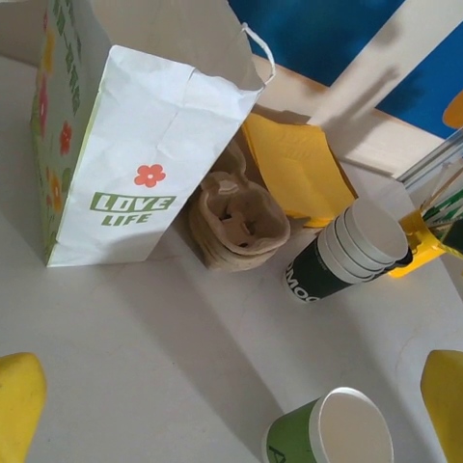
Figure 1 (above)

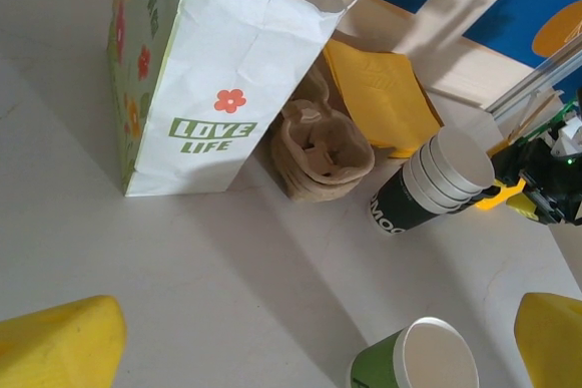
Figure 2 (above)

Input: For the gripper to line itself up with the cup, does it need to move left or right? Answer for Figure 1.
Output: Right
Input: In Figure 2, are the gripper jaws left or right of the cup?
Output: Left
